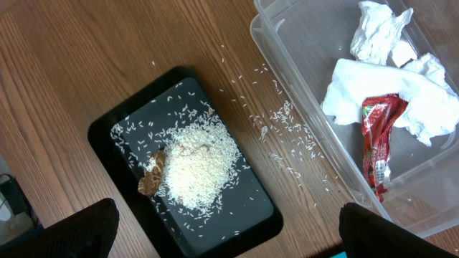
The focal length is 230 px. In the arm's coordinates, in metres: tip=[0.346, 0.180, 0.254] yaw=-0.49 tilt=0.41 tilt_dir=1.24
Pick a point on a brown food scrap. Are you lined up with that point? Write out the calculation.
Brown food scrap: pixel (150, 181)
Where the gripper would land: (241, 142)
Error right in the picture ≈ -0.134 m
Error up in the picture ≈ -0.058 m
Picture right, in the arm's axes = (cos(yaw), sin(yaw)) = (cos(-0.49), sin(-0.49)) = (0.882, -0.471)
Picture up, in the arm's axes = (-sin(yaw), cos(yaw)) = (0.471, 0.882)
Move = error right · picture right + error up · picture up = -0.134 · (0.882, -0.471) + (-0.058) · (0.471, 0.882) = (-0.146, 0.012) m
New position = tip + move = (0.346, 0.180) + (-0.146, 0.012) = (0.200, 0.192) m
Distance to move = √((-0.146)² + 0.012²) = 0.146 m
Lined up (within 0.02 m)? 0.146 ≥ 0.02, so no
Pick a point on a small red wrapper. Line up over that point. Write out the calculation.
Small red wrapper: pixel (383, 108)
Where the gripper would land: (241, 142)
Error right in the picture ≈ 0.181 m
Error up in the picture ≈ 0.052 m
Picture right, in the arm's axes = (cos(yaw), sin(yaw)) = (cos(-0.49), sin(-0.49)) = (0.882, -0.471)
Picture up, in the arm's axes = (-sin(yaw), cos(yaw)) = (0.471, 0.882)
Move = error right · picture right + error up · picture up = 0.181 · (0.882, -0.471) + 0.052 · (0.471, 0.882) = (0.184, -0.039) m
New position = tip + move = (0.346, 0.180) + (0.184, -0.039) = (0.530, 0.141) m
Distance to move = √(0.184² + (-0.039)²) = 0.188 m
Already lined up (within 0.02 m)? 0.188 ≥ 0.02, so no
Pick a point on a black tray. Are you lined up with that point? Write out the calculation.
Black tray: pixel (249, 215)
Where the gripper would land: (241, 142)
Error right in the picture ≈ 0.012 m
Error up in the picture ≈ -0.112 m
Picture right, in the arm's axes = (cos(yaw), sin(yaw)) = (cos(-0.49), sin(-0.49)) = (0.882, -0.471)
Picture up, in the arm's axes = (-sin(yaw), cos(yaw)) = (0.471, 0.882)
Move = error right · picture right + error up · picture up = 0.012 · (0.882, -0.471) + (-0.112) · (0.471, 0.882) = (-0.042, -0.104) m
New position = tip + move = (0.346, 0.180) + (-0.042, -0.104) = (0.304, 0.076) m
Distance to move = √((-0.042)² + (-0.104)²) = 0.112 m
Lined up (within 0.02 m)? 0.112 ≥ 0.02, so no
